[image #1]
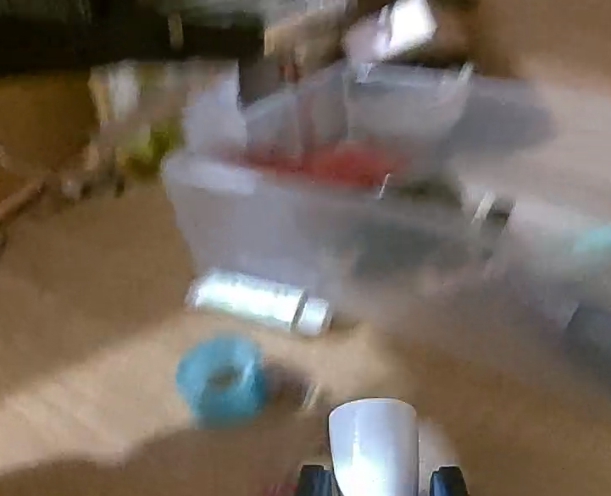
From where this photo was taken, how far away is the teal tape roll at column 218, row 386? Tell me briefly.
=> Estimated at 21.2 cm.
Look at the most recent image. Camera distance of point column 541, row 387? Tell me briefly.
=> Estimated at 19.3 cm.
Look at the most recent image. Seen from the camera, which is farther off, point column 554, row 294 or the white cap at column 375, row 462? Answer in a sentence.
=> That would be point column 554, row 294.
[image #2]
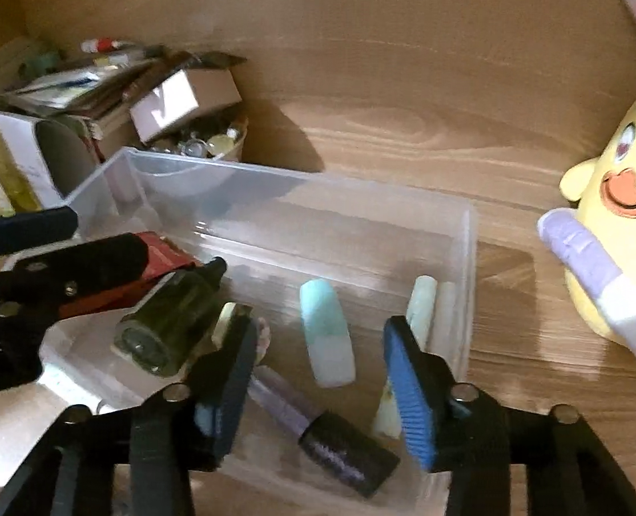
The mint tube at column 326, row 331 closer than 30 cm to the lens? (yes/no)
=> yes
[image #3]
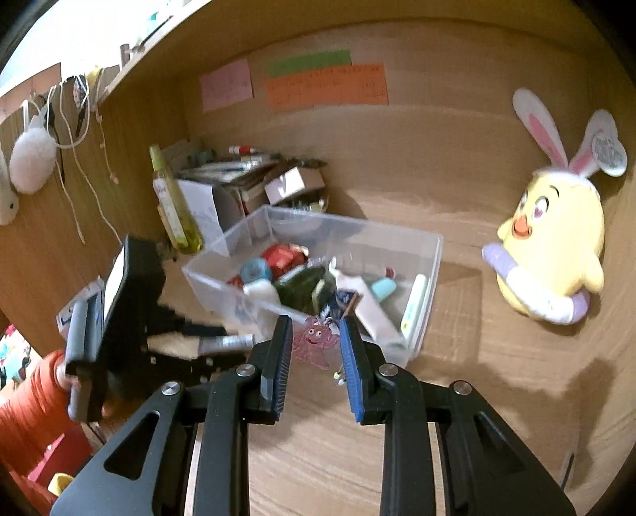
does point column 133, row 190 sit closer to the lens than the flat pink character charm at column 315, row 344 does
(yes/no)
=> no
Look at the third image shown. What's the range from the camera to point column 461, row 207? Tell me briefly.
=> Close to 31.7 cm.
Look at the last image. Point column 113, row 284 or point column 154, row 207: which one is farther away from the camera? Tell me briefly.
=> Probably point column 154, row 207.
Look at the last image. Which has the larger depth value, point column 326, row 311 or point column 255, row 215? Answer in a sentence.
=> I'd go with point column 255, row 215.
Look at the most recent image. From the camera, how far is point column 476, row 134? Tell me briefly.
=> Estimated at 24.3 cm.
